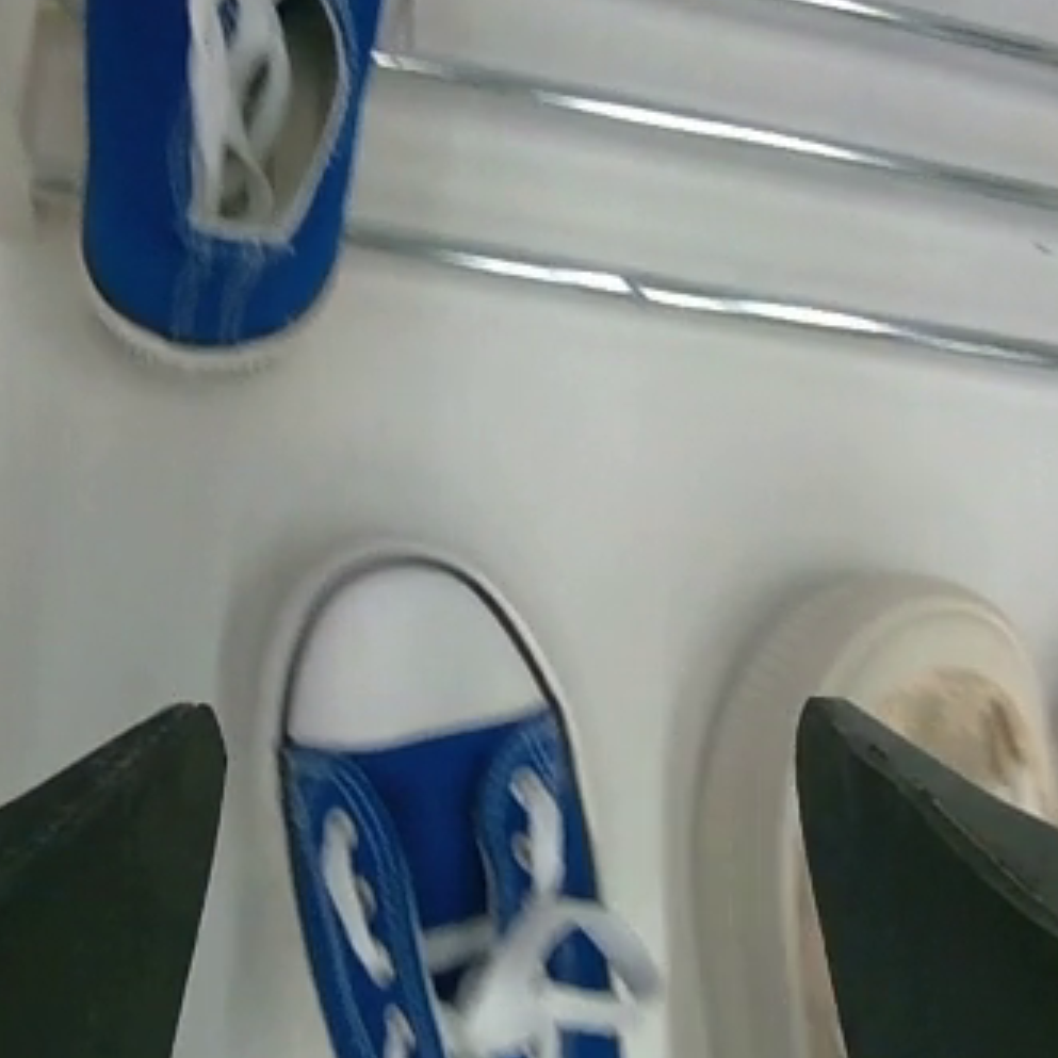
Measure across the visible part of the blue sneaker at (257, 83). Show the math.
Physical size ~ 6.6 cm
Edges: (87, 80), (362, 86)
Size in the image = sqrt((362 - 87)**2 + (86 - 80)**2) = 275 px
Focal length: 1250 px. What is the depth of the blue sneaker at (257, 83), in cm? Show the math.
Distance from the camera = focal length * physical size / size in the image = 1250 * 6.6 / 275 = 30.0 cm
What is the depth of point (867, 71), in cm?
44.9
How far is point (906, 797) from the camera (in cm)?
10.8
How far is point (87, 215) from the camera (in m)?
0.302
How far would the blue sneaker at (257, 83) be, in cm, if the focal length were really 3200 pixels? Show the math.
Distance from the camera = focal length * physical size / size in the image = 3200 * 6.6 / 275 = 76.8 cm
